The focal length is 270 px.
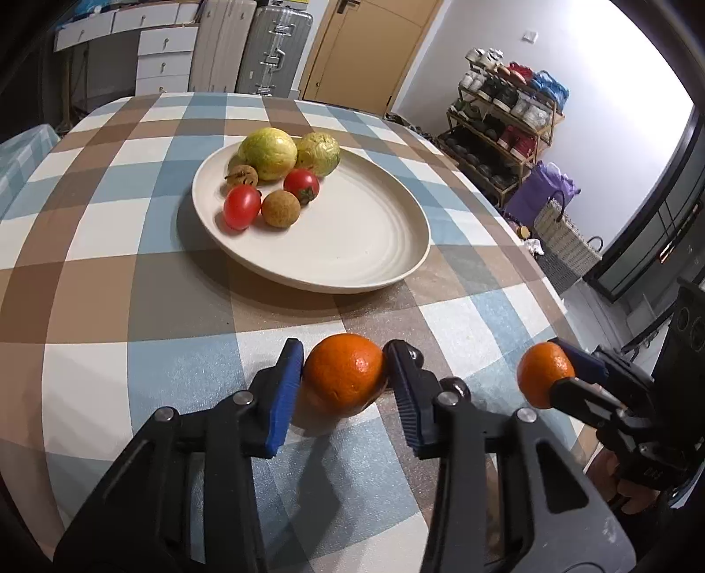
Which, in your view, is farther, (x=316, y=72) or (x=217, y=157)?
(x=316, y=72)

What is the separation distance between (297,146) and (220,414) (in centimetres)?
26.9

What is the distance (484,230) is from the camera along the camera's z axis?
0.40 metres

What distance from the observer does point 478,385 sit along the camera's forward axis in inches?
7.90

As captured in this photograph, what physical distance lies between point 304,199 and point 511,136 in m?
1.83

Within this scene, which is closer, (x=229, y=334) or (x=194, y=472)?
(x=194, y=472)

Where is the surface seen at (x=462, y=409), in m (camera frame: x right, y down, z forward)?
(0.036, 0.040, 0.069)

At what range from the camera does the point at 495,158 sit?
1.63 m

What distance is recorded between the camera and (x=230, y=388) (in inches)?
5.53

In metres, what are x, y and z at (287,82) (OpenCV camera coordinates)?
(-0.414, -1.366, 1.530)

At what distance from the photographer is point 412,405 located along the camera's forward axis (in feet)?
0.26

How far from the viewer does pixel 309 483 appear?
0.12 m

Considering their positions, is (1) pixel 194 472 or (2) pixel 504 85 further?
(2) pixel 504 85

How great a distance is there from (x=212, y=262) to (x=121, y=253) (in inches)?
3.23

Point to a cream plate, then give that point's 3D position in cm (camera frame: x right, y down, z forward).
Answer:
(361, 247), at (1.4, -2.6, 24.5)

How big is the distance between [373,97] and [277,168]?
279.0 cm

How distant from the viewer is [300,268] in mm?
206

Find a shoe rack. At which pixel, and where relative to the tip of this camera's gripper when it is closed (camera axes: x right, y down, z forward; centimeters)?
(502,128), offset (109.7, -106.6, 132.5)

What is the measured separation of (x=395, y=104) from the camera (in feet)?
8.19
